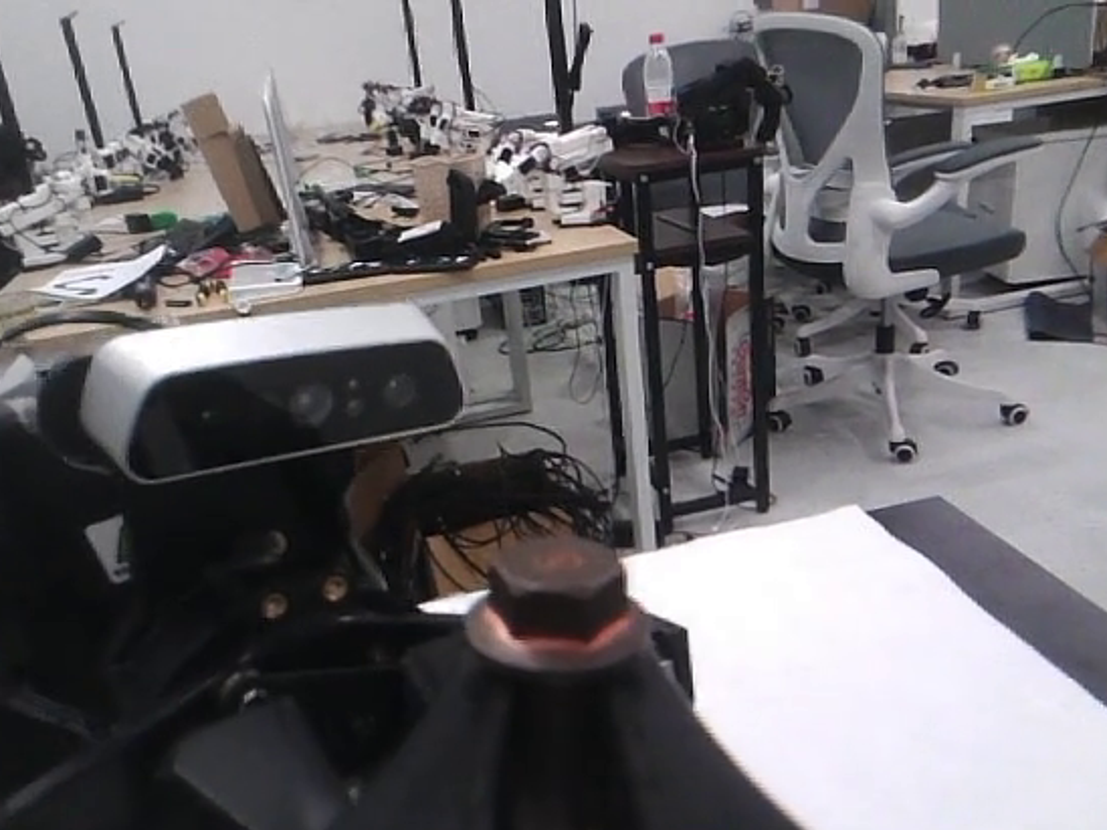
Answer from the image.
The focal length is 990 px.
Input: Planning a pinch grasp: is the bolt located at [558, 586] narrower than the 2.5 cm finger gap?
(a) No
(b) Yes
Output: b
